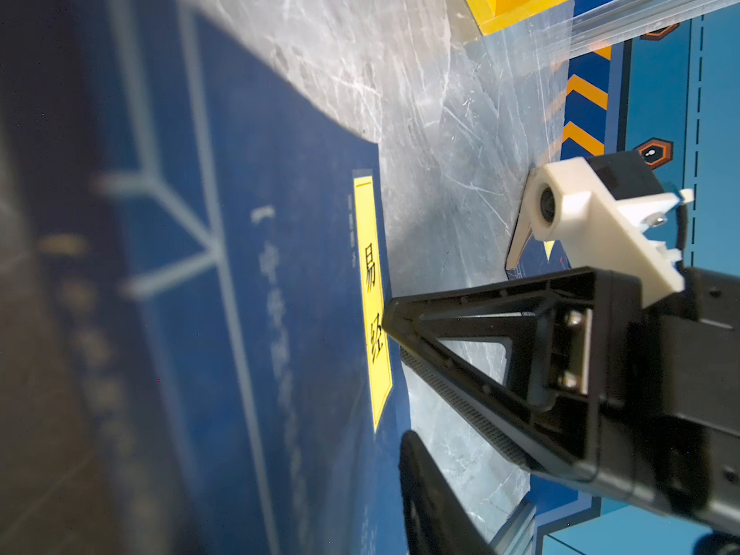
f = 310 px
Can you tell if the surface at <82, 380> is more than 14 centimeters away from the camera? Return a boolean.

False

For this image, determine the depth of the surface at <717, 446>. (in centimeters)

8.3 centimeters from the camera.

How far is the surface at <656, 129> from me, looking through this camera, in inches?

Roughly 19.3 inches from the viewpoint.

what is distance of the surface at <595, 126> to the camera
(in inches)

About 21.1 inches.

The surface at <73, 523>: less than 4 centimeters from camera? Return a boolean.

False

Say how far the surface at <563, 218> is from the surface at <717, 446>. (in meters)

Around 0.100 meters.

